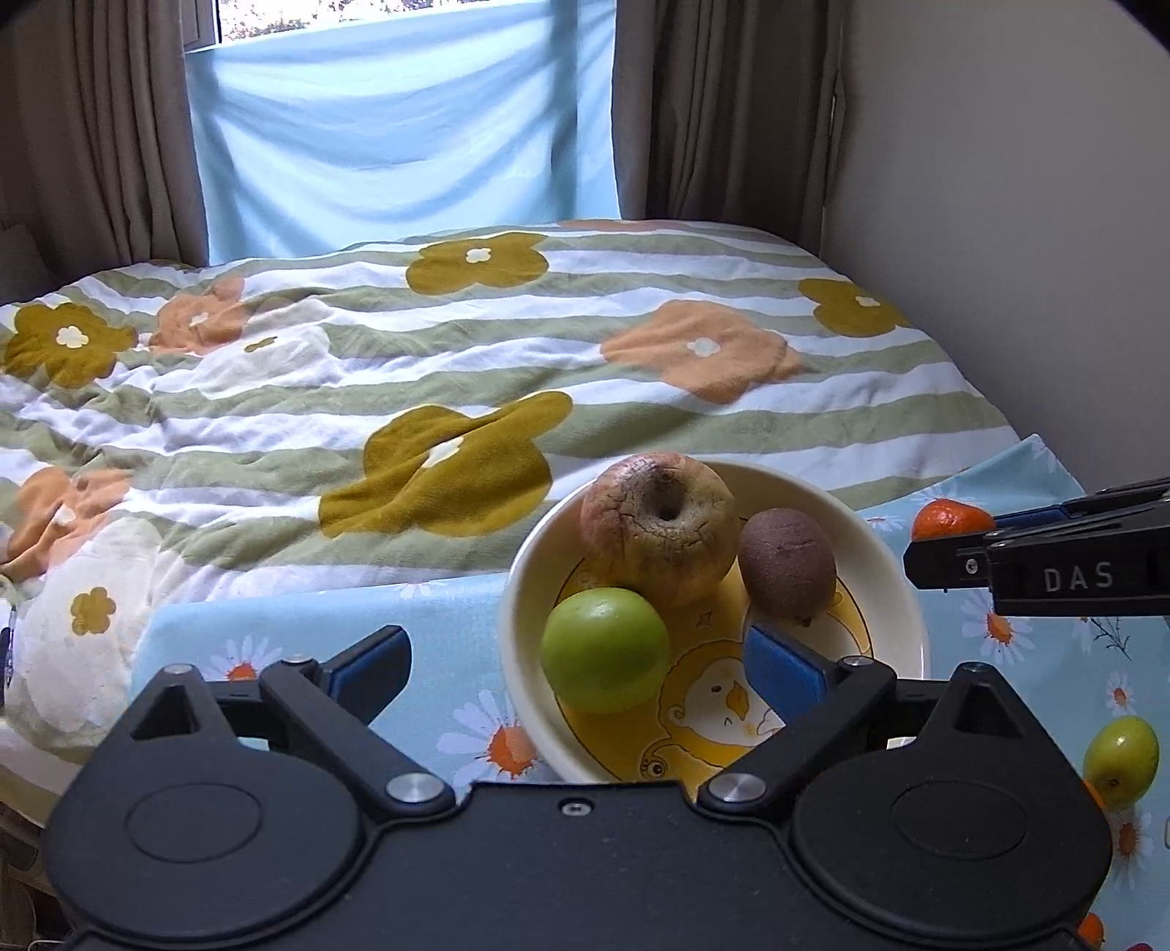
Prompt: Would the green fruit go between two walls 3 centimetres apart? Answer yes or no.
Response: no

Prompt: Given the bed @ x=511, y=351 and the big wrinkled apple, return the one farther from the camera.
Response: the bed

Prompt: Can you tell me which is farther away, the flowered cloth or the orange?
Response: the flowered cloth

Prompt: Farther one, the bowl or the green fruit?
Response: the bowl

